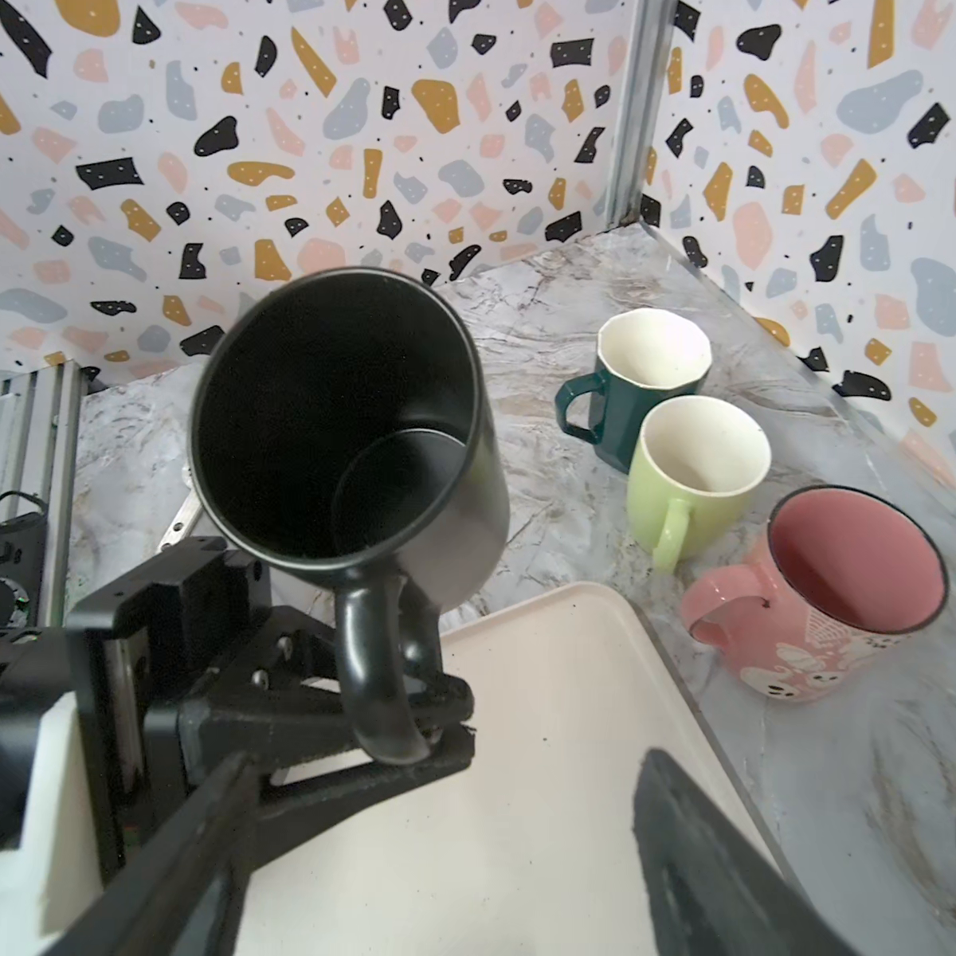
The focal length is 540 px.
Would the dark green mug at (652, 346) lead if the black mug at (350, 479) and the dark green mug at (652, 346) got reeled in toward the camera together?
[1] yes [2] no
2
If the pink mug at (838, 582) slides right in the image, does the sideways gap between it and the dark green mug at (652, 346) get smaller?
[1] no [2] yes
1
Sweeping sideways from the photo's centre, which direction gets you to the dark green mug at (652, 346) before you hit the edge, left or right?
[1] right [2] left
1
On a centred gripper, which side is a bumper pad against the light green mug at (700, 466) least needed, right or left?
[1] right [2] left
2
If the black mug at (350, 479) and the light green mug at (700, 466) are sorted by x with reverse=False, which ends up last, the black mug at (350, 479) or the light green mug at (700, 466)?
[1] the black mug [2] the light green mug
2
